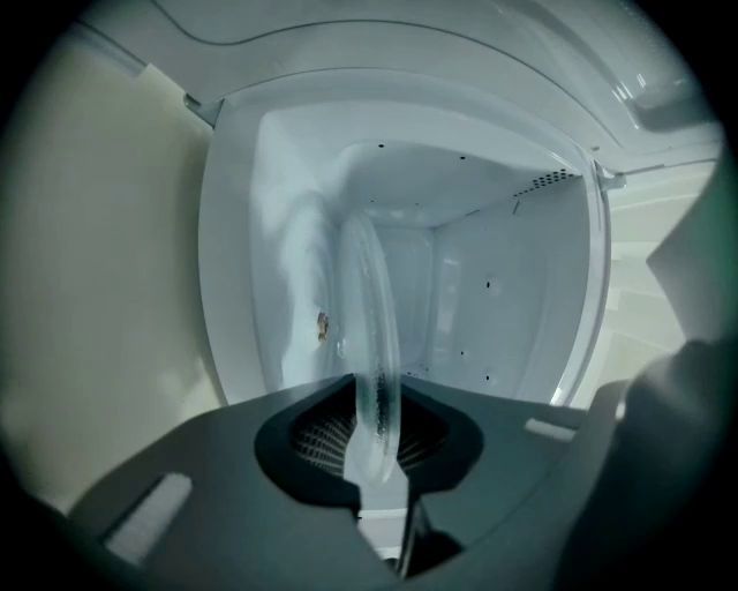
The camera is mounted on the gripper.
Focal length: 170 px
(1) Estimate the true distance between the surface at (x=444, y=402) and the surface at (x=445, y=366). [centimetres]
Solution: around 26.0 centimeters
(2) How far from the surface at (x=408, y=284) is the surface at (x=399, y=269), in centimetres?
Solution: around 3.3 centimeters
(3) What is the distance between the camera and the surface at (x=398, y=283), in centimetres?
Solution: around 31.5 centimeters
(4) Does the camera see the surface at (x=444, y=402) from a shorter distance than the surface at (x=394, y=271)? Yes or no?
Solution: yes
